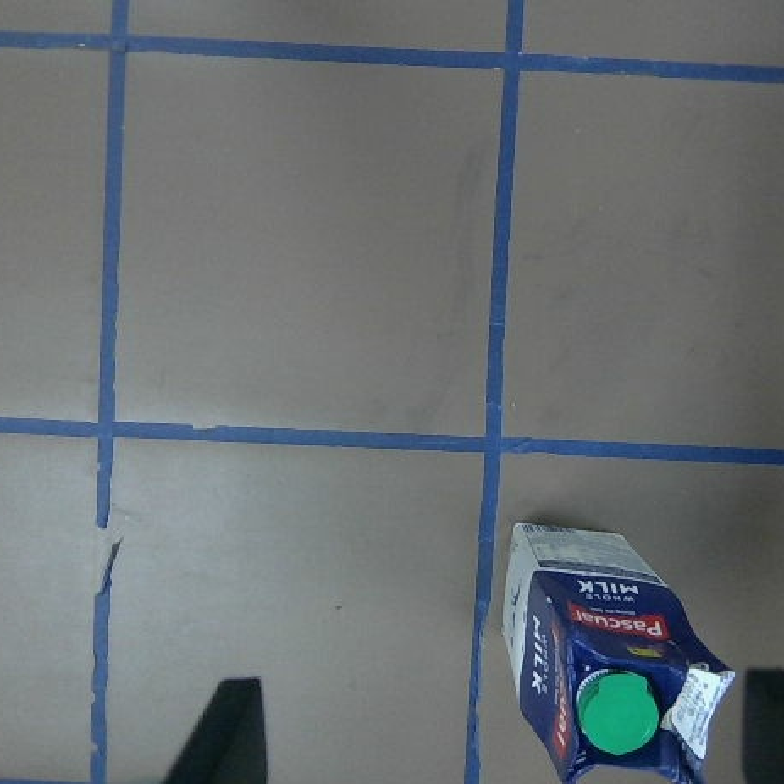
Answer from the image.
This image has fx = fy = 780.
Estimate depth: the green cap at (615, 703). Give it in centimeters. Around 31.4 centimeters.
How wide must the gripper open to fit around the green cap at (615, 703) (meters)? I'd estimate 0.031 meters.
